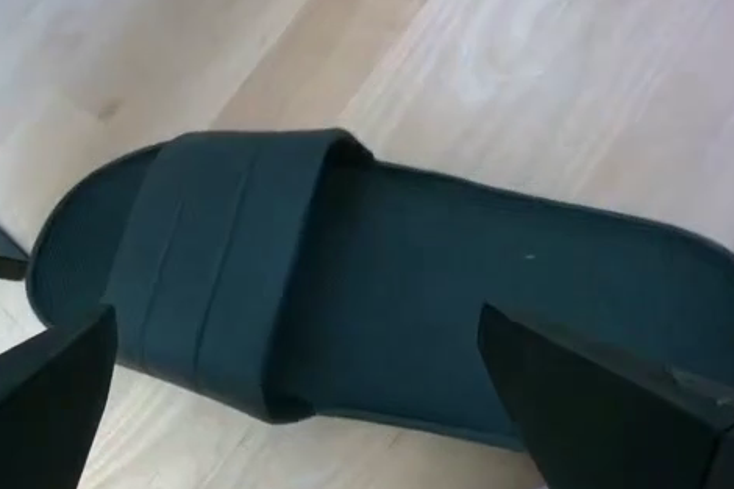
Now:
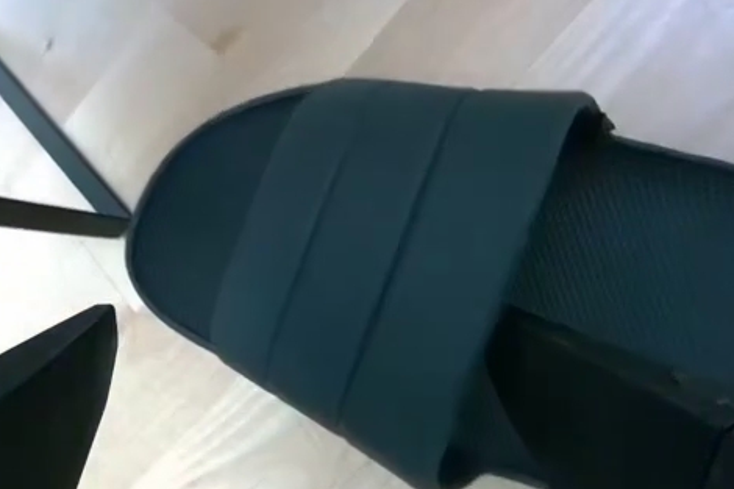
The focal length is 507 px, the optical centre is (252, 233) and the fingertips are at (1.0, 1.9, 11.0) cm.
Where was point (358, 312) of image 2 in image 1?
[202, 292]
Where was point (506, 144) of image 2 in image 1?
[290, 165]
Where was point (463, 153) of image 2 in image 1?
[263, 176]
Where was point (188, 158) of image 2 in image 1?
[77, 202]
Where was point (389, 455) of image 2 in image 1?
[231, 395]
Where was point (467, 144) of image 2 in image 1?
[266, 170]
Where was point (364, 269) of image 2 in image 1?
[205, 262]
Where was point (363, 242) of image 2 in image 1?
[203, 244]
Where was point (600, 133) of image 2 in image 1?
[363, 158]
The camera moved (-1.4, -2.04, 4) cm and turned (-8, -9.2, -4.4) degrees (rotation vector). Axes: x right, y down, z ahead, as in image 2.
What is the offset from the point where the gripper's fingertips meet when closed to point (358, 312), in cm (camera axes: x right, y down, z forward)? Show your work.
Match in image 1: (202, 292)
Lens distortion: small
Without the rotation = (202, 292) rotated by (8, 9.2, 4.4) degrees = (282, 220)
Disparity in y = 220 - 312 = -92 px
Pixels from centre = 220 - 233 = -13 px
Depth = (focal length × move down - pixels from centre × move ahead) / disparity = (507 × (-2.04) - (-13) × 4) / (-92) = (-1034.28 - (-52)) / (-92) = -982.28 / (-92) = 10.7 cm
Right of the camera = (x - centre x) × depth / focal length = (358 - 252) × 10.7 / 507 = 2.2 cm
Down from the camera = (y - centre y) × depth / focal length = (312 - 233) × 10.7 / 507 = 1.7 cm
Offset = (right, down, depth) - fingertips = (2.2, 1.7, 10.7) - (1.0, 1.9, 11.0) = (1.2, -0.2, -0.3) cm
Between the fingers? yes
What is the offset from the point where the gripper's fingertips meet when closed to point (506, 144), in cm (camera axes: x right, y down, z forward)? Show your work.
Match in image 1: (290, 165)
Lens distortion: small
Without the rotation = (290, 165) rotated by (8, 9.2, 4.4) degrees = (384, 95)
Disparity in x = 384 - 506 = -122 px
Pixels from centre = 384 - 252 = 132 px
Depth = (focal length × move right - pixels from centre × move ahead) / disparity = (507 × (-1.4) - 132 × 4) / (-122) = (-709.8 - 528) / (-122) = -1237.8 / (-122) = 10.1 cm
Right of the camera = (x - centre x) × depth / focal length = (506 - 252) × 10.1 / 507 = 5.1 cm
Down from the camera = (y - centre y) × depth / focal length = (144 - 233) × 10.1 / 507 = -1.8 cm
Offset = (right, down, depth) - fingertips = (5.1, -1.8, 10.1) - (1.0, 1.9, 11.0) = (4.1, -3.7, -0.9) cm
Between the fingers? no
